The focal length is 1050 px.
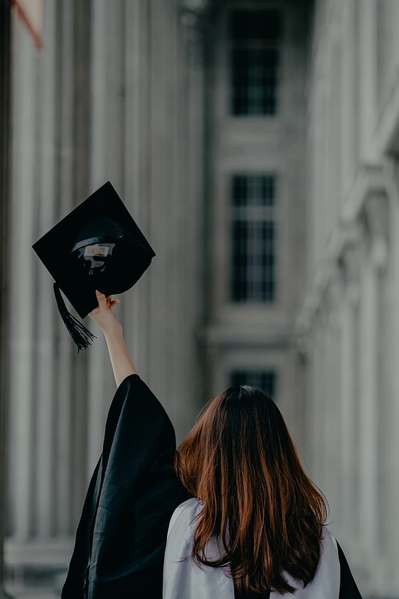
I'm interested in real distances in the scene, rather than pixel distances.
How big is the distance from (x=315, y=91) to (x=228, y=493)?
2254 centimetres

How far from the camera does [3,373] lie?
4.64 m

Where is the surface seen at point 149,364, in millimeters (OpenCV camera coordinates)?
(-616, 801, 12966)

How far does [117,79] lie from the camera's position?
9450 millimetres

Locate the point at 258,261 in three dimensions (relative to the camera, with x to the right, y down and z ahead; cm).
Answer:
(158, -102, 2824)

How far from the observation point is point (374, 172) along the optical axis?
11343 mm

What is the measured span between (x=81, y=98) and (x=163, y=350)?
7.83m

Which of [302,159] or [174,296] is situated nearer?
[174,296]

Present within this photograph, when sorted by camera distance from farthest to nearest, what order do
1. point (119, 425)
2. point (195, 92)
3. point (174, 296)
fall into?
point (195, 92)
point (174, 296)
point (119, 425)

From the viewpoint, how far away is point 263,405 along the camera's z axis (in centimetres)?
276

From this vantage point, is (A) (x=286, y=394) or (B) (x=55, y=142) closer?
(B) (x=55, y=142)

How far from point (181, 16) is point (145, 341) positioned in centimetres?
1262

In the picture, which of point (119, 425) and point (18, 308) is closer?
point (119, 425)

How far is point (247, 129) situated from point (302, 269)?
4.04 metres

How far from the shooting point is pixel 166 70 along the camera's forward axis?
16.7 metres

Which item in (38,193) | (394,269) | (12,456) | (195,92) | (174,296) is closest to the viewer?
(38,193)

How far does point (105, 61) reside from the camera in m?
9.54

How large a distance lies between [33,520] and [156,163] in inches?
283

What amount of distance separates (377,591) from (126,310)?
4105mm

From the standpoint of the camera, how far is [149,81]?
1256 centimetres

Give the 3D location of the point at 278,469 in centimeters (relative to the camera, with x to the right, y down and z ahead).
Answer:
(20, 44, 270)

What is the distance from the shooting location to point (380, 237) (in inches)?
450

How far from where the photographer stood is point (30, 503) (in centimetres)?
781
